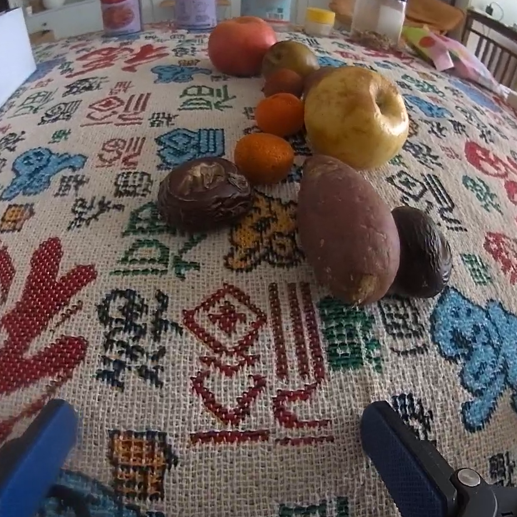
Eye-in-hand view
When the yellow apple at (354, 112) is pulled away from the red apple at (240, 41), which side of the yellow apple at (354, 112) goes last, left or right?
=> Left
If I tell someone standing where the camera is to look right of the red apple at (240, 41) to find the yellow apple at (354, 112), is that correct advice?
=> Yes
If rows were numbered upward starting from the bottom edge, which of the yellow apple at (354, 112) or the dark brown fruit at (203, 194) would be in a lower-numbered row?
=> The dark brown fruit
